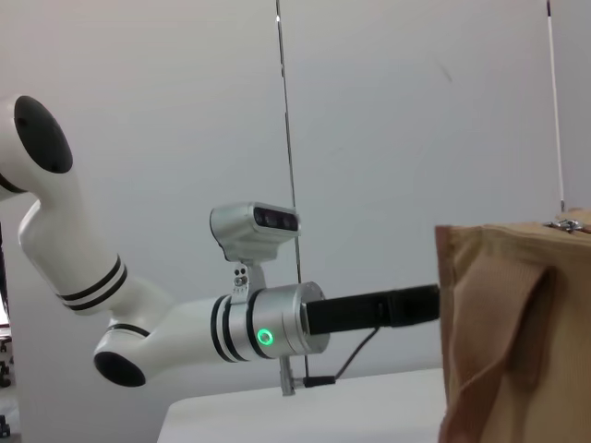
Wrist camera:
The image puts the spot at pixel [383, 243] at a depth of 81.7 cm.
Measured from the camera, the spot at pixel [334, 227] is 80.8 cm away.
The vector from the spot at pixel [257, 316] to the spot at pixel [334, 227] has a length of 33.8 cm.
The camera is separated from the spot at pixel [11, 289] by 76.0 cm.
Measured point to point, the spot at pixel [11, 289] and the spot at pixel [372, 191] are 51.4 cm apart.
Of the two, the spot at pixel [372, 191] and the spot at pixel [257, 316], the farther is the spot at pixel [372, 191].
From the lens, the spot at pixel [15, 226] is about 75.7 cm away.
